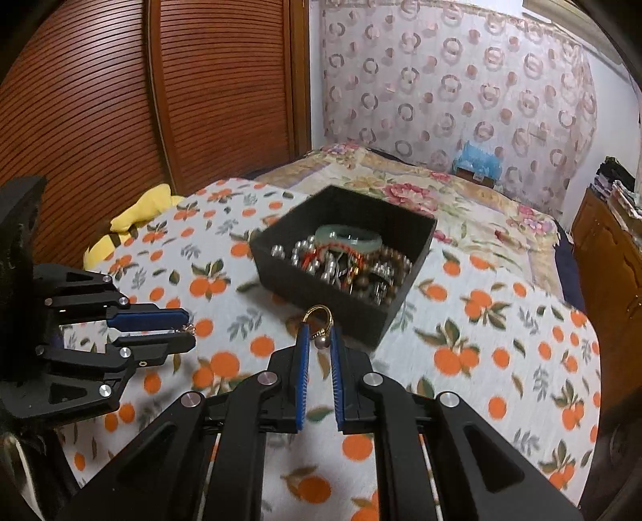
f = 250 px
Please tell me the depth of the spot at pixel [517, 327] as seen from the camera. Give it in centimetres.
18.9 cm
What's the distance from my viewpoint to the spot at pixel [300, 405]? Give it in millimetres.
72 mm
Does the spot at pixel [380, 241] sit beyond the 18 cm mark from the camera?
yes
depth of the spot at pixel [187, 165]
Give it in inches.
30.8 in
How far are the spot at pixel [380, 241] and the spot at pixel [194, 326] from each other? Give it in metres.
0.203 m
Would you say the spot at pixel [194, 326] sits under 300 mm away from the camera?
yes
